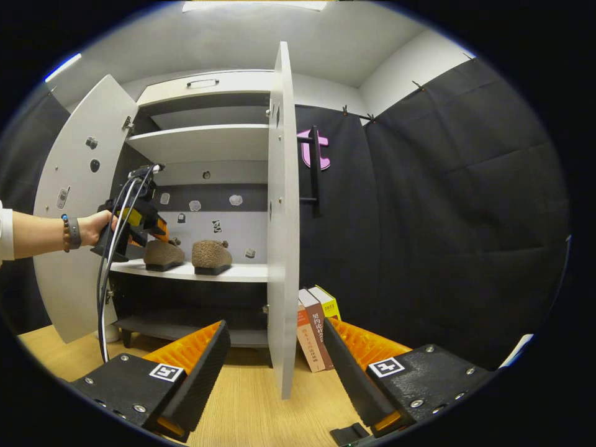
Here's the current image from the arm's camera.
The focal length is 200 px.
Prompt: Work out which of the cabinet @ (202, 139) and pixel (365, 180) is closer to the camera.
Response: cabinet @ (202, 139)

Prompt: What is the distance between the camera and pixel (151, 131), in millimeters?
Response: 519

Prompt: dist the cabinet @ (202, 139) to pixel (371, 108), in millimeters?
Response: 1915

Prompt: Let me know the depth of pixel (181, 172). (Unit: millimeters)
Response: 674

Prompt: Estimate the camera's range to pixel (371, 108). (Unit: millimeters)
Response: 1658

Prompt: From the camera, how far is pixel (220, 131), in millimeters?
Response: 475

